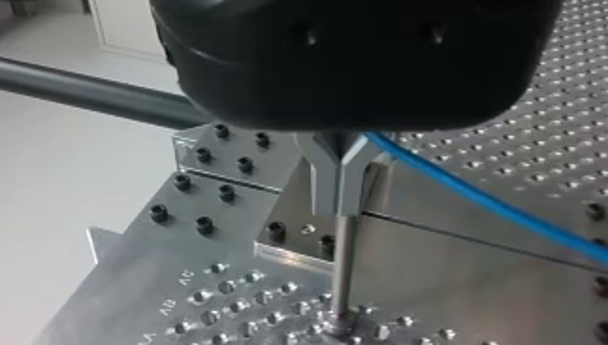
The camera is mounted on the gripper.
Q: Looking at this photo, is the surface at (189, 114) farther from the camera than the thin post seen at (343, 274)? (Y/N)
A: Y
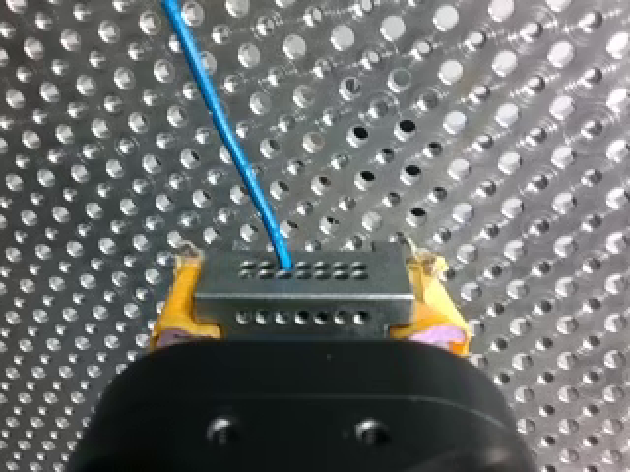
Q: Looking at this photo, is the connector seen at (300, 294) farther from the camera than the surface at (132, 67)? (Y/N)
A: N
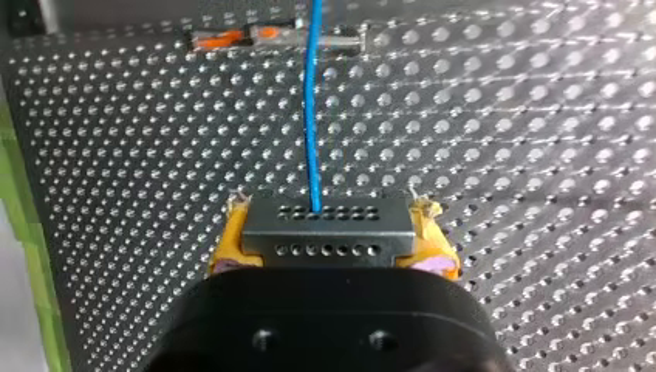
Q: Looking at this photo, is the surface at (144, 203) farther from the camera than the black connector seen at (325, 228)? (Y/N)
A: Y
